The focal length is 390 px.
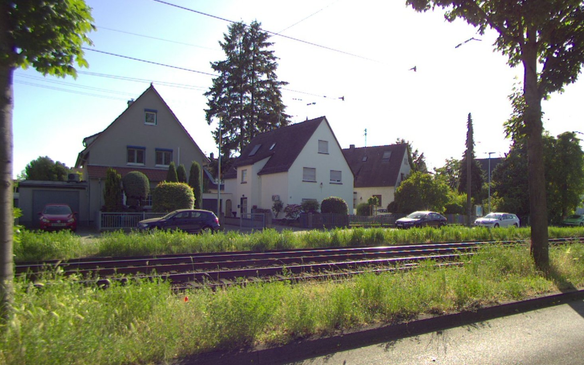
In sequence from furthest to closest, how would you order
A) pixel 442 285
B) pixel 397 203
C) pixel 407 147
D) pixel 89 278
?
pixel 407 147 → pixel 397 203 → pixel 89 278 → pixel 442 285

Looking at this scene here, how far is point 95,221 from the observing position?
23.0 m

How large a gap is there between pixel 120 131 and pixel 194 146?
534cm

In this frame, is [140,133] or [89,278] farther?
[140,133]

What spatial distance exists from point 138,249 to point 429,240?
12699mm

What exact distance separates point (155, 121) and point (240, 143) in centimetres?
2451

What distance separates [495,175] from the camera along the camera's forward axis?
162 ft

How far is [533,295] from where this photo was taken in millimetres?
6292

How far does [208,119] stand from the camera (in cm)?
5728

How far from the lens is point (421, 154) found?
6229cm

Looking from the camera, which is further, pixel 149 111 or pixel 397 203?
pixel 397 203

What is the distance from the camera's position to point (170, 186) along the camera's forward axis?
2392 centimetres

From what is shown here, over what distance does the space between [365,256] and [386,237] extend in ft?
15.6

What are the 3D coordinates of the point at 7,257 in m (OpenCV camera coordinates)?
(-2.90, 0.74, 3.97)

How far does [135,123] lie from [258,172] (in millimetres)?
12987

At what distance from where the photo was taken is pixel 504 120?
9423mm

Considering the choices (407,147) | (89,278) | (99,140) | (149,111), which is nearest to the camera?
(89,278)

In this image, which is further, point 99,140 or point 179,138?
point 179,138

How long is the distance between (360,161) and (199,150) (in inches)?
1124

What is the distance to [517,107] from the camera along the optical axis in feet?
30.1

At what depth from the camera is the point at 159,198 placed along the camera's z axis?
77.2 feet

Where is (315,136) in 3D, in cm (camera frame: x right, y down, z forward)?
(221, -407, 3714)

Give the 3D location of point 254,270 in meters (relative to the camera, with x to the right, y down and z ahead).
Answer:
(-0.90, 2.01, 9.29)
